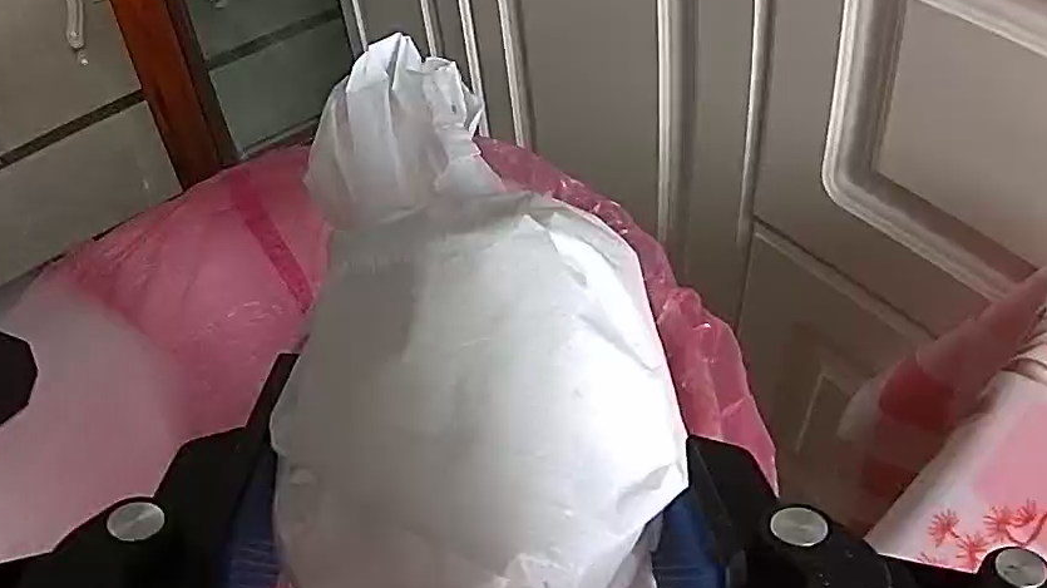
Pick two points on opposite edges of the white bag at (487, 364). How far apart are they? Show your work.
True size ≈ 4.8 cm
Edge pixels: (300, 357), (667, 372)
Size in pixels = sqrt((667 - 300)^2 + (372 - 357)^2) = 367 px
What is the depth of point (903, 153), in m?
0.42
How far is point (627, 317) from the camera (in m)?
0.10
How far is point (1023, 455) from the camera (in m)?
0.21
